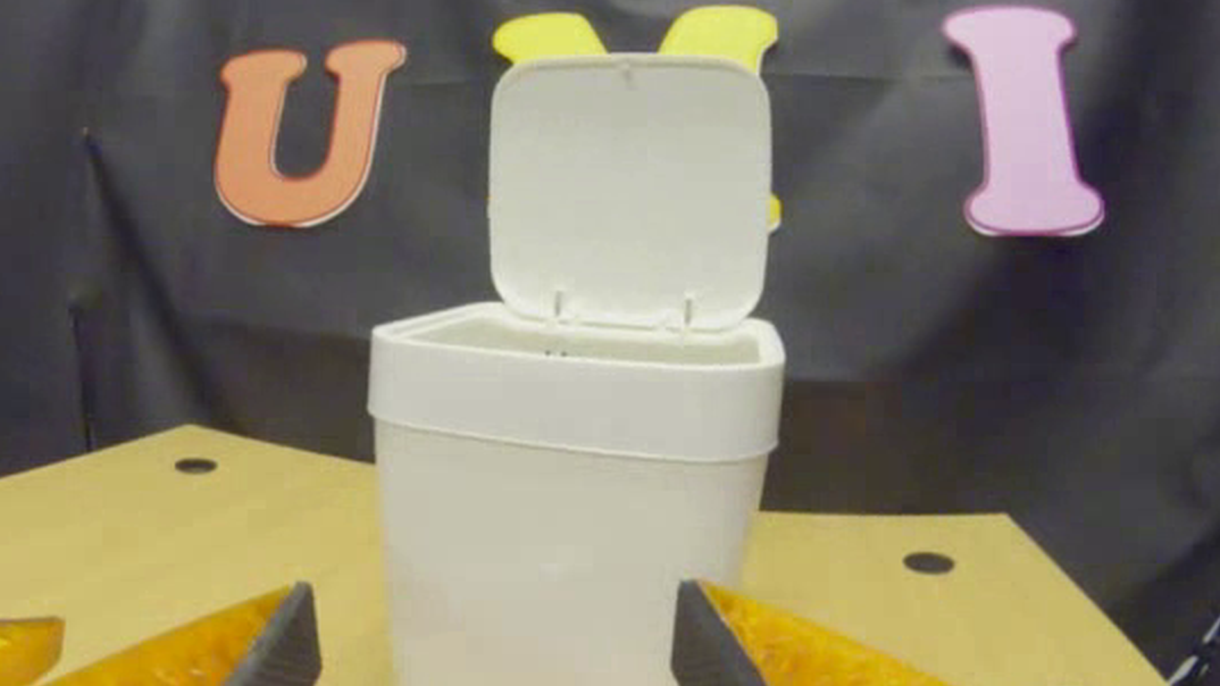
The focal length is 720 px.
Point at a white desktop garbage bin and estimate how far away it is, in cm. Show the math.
Position in the image: (578, 398)
Edge pixels: (371, 395), (775, 423)
Size in pixels = sqrt((775 - 371)^2 + (423 - 395)^2) = 405 px
Real size ≈ 17.8 cm
Depth = focal length * real size / size in pixels = 720 * 17.8 / 405 = 31.6 cm
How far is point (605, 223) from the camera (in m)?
0.484
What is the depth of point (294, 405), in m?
0.979
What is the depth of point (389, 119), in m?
0.937
